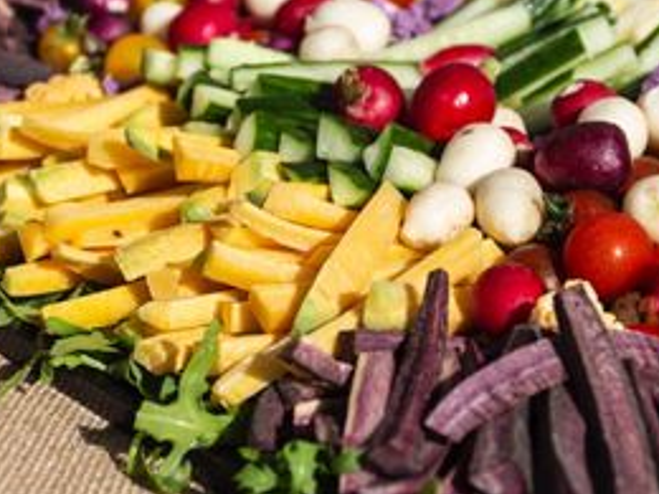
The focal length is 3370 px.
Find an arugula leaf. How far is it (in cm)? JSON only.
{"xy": [178, 426], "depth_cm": 101.1}
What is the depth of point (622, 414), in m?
0.963
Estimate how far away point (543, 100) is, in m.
1.189
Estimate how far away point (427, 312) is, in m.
1.015
